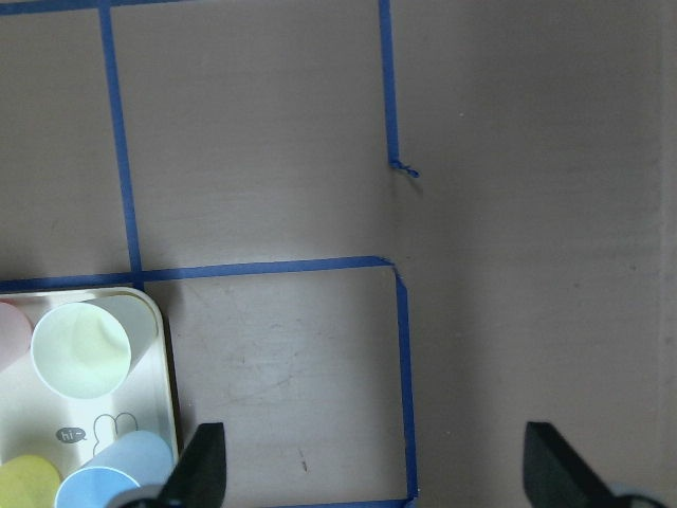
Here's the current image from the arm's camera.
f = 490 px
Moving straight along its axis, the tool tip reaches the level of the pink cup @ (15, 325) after 24.3 centimetres.
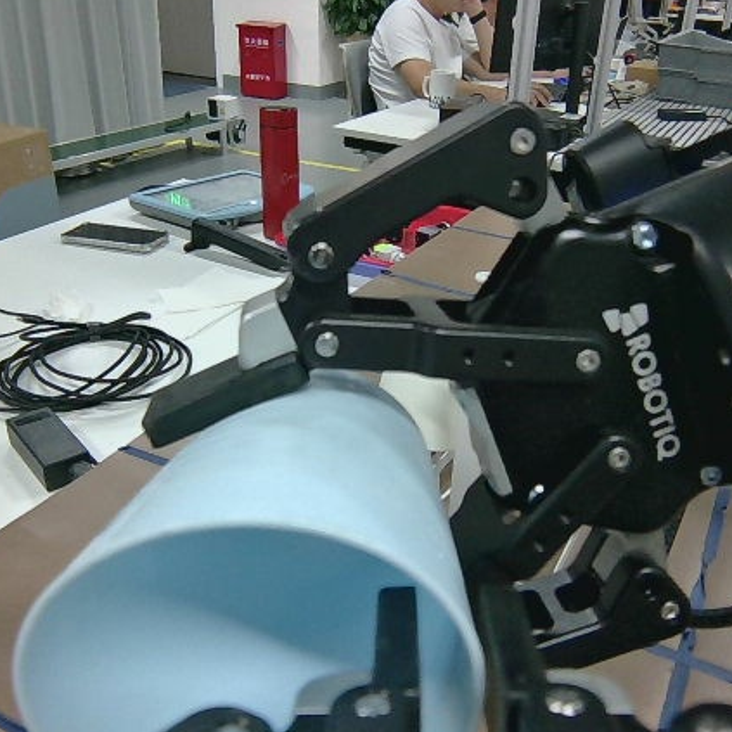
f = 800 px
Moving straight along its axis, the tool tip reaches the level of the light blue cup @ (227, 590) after 3.2 centimetres.
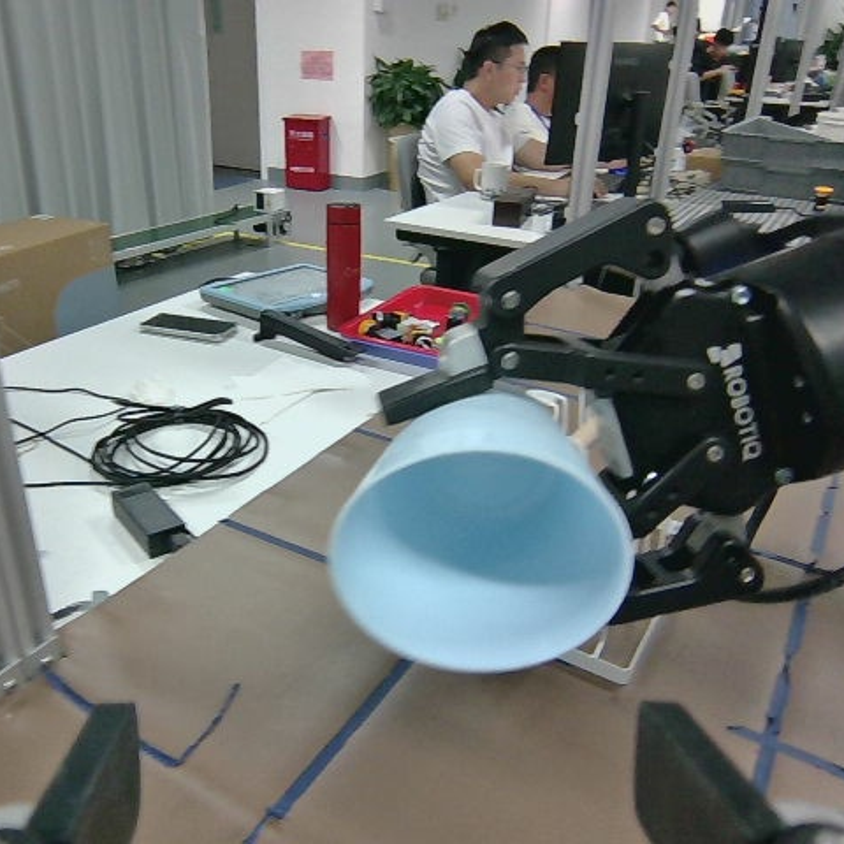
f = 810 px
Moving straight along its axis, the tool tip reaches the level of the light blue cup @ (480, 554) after 13.3 centimetres.
